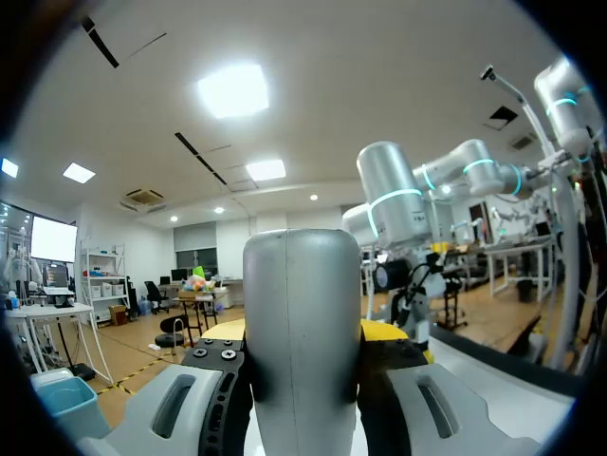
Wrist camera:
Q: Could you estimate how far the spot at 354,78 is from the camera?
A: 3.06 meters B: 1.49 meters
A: B
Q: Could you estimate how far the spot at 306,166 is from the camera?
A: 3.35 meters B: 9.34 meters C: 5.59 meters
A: A
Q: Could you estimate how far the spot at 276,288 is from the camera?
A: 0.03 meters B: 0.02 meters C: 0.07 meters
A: C
